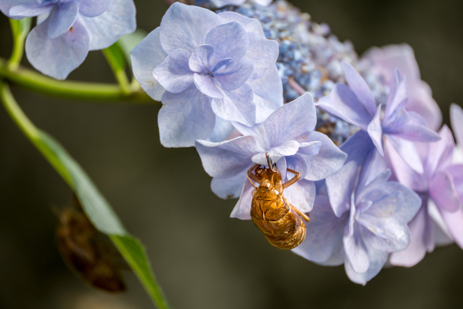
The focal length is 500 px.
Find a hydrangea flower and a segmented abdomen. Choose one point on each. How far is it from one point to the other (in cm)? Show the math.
Hydrangea flower: pixel (281, 151), depth ≈ 14.2 cm
Segmented abdomen: pixel (278, 223), depth ≈ 14.8 cm
Offset in the image plane ≈ 2.1 cm
Depth offset = 14.8 - 14.2 = 0.6 cm
Total distance = √(offset in the image plane² + depth offset²) = √(2.1² + 0.6²) = 2.2 cm
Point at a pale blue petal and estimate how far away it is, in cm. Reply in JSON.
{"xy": [148, 63], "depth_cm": 15.5}
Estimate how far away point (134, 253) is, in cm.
20.6
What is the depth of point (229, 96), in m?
0.15
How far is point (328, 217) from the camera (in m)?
0.17
